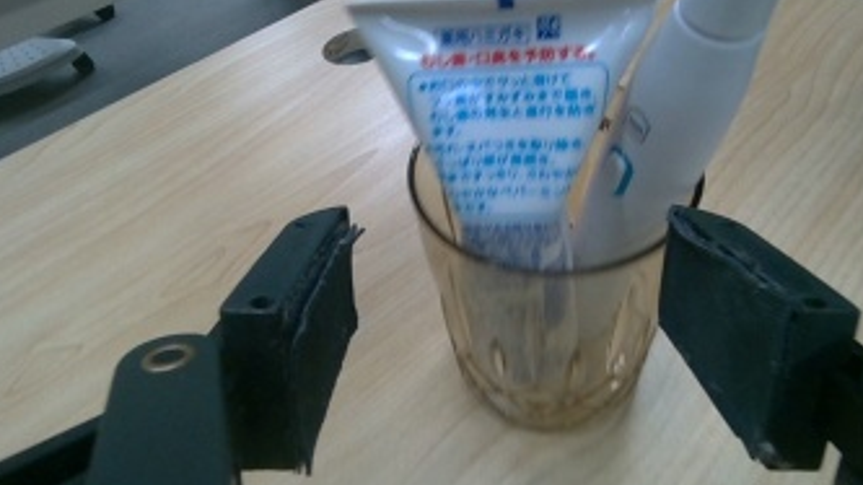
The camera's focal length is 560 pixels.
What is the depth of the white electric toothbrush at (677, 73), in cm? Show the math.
Physical span: about 2.3 cm
Endpoints: (643, 56), (741, 104)
Span in pixels = sqrt((741 - 643)^2 + (104 - 56)^2) = 109 px
Distance from the camera = focal length * physical span / span in pixels = 560 * 2.3 / 109 = 11.8 cm
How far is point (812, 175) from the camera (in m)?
0.269
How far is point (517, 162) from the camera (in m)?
0.143
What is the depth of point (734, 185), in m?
0.270
